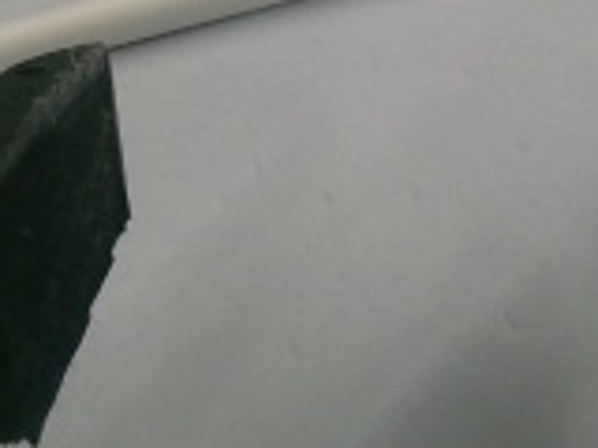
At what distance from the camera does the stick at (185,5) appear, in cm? ~18.5 centimetres
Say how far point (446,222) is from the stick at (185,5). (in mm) ~83 millimetres
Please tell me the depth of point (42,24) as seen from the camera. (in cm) ~19.1 centimetres
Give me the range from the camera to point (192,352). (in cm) ~14.8 centimetres
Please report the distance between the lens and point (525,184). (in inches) ~5.7 inches
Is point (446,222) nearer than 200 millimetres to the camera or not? yes
